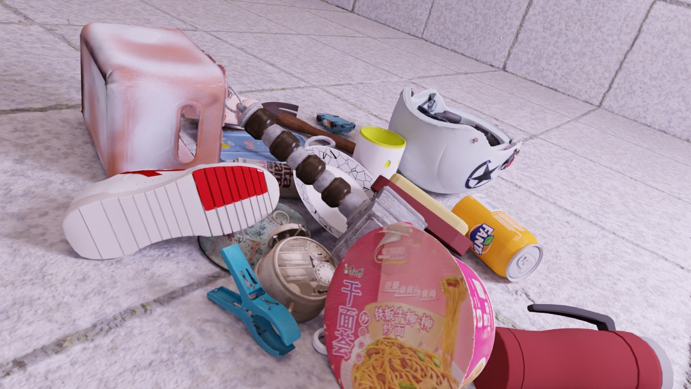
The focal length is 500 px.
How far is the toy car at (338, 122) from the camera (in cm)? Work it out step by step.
Edge pixels: (316, 114), (351, 131)
True span ≈ 8.6 cm
Apparent span = √((351 - 316)² + (131 - 114)²) = 39 px
Depth = focal length × true span / apparent span = 500 × 8.6 / 39 = 110.3 cm
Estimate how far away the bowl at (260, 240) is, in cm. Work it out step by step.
Edge pixels: (209, 259), (303, 219)
True span ≈ 13.5 cm
Apparent span = √((303 - 209)² + (259 - 219)²) = 102 px
Depth = focal length × true span / apparent span = 500 × 13.5 / 102 = 66.2 cm
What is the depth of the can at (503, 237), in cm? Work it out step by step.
Edge pixels: (458, 202), (533, 271)
True span ≈ 15.9 cm
Apparent span = √((533 - 458)² + (271 - 202)²) = 102 px
Depth = focal length × true span / apparent span = 500 × 15.9 / 102 = 77.9 cm
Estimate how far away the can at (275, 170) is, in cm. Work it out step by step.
Edge pixels: (244, 158), (298, 198)
True span ≈ 10.6 cm
Apparent span = √((298 - 244)² + (198 - 158)²) = 67 px
Depth = focal length × true span / apparent span = 500 × 10.6 / 67 = 79.1 cm
